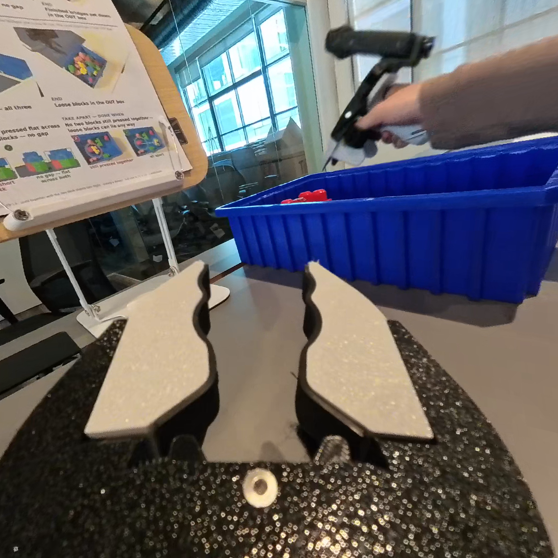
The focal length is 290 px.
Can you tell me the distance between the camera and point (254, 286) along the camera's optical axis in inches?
16.22

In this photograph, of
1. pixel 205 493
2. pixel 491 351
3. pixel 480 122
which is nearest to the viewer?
pixel 205 493

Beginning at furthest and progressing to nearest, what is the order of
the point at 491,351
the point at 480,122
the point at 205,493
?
the point at 480,122 → the point at 491,351 → the point at 205,493

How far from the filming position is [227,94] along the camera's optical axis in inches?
196.81

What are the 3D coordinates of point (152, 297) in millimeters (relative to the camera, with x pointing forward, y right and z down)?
(99, -45, 7)

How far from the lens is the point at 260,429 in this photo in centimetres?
19.4

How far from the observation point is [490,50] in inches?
121.69

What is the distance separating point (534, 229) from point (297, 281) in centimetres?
24.0

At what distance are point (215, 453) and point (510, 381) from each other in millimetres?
195

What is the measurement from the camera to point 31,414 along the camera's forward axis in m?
0.060

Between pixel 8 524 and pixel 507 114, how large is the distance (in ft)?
1.427

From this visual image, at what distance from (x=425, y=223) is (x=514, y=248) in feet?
0.219

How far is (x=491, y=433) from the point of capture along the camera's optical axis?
6.5cm

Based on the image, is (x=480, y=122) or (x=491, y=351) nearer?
(x=491, y=351)

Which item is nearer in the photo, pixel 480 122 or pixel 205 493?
pixel 205 493

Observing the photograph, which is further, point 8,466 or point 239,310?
point 239,310

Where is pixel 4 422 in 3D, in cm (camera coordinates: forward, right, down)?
(24.5, -25.4, 13.2)

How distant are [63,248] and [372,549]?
65.09 inches

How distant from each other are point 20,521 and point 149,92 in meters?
0.492

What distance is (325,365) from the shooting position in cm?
7.8

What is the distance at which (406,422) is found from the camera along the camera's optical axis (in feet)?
0.216

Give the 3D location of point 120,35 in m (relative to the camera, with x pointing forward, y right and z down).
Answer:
(0.389, -0.219, -0.333)

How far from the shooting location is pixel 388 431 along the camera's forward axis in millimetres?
64
